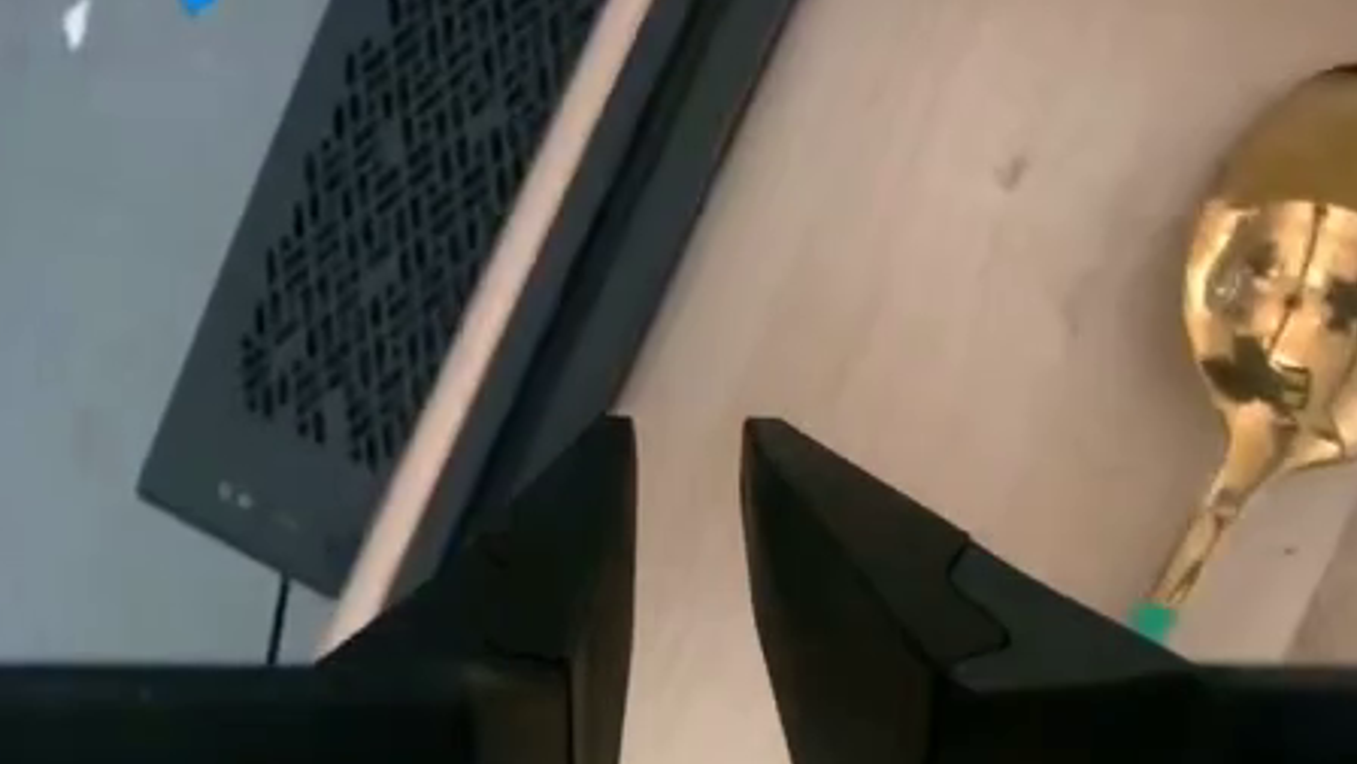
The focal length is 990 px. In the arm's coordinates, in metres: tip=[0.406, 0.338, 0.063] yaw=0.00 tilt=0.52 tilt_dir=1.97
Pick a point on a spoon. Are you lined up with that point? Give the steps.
Spoon: pixel (1343, 286)
Going straight down, the gripper lands at: (749, 440)
Error right in the picture ≈ 0.089 m
Error up in the picture ≈ 0.023 m
Picture right, in the arm's axes = (cos(yaw), sin(yaw)) = (cos(0.00), sin(0.00)) = (1.000, 0.000)
Picture up, in the arm's axes = (-sin(yaw), cos(yaw)) = (0.000, 1.000)
Move = error right * picture right + error up * picture up = 0.089 * (1.000, 0.000) + 0.023 * (0.000, 1.000) = (0.089, 0.023) m
New position = tip + move = (0.406, 0.338) + (0.089, 0.023) = (0.495, 0.361) m
Distance to move = sqrt(0.089^2 + 0.023^2) = 0.092 m
Lined up (within 0.02 m)? 0.092 >= 0.02, so no
